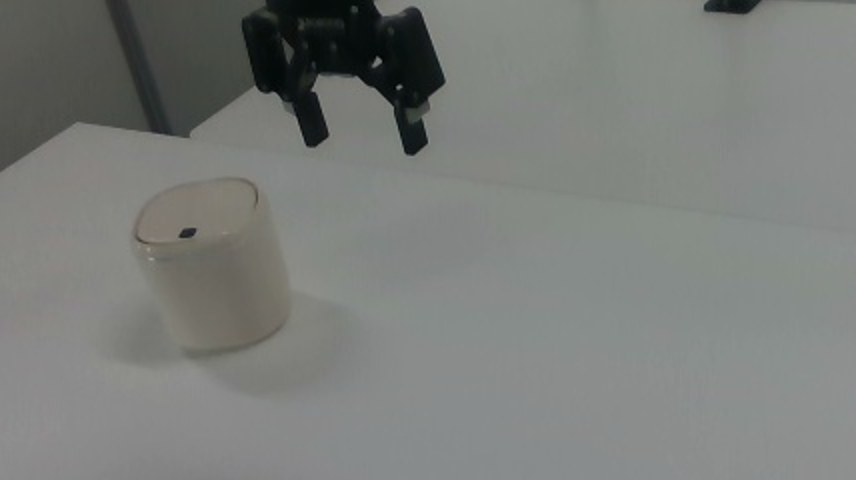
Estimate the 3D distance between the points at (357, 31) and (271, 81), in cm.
10.1
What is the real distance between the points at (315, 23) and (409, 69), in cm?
7.8
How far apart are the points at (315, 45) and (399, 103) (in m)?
0.07
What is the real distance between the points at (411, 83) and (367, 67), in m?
0.03
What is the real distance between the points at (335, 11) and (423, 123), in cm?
10.1
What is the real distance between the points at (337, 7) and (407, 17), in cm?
4.6
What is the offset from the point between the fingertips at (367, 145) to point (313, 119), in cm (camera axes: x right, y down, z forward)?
-4.2, -2.0, 1.0
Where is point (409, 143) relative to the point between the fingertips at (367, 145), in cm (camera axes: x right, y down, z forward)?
3.5, 0.2, -3.7
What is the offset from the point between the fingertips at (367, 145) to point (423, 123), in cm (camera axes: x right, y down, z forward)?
4.5, -1.2, -3.7
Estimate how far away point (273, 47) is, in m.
0.88
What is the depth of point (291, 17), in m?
0.81
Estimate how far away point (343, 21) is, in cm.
82.4
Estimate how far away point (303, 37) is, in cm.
84.2
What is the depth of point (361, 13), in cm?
81.7
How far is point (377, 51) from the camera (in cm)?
84.6
